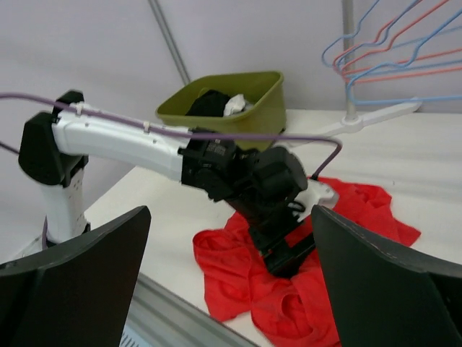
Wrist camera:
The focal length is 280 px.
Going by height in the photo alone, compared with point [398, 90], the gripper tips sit lower.
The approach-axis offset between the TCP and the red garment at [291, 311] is 1.4 in.
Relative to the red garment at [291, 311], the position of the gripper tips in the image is higher.
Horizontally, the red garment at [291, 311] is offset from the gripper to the right.
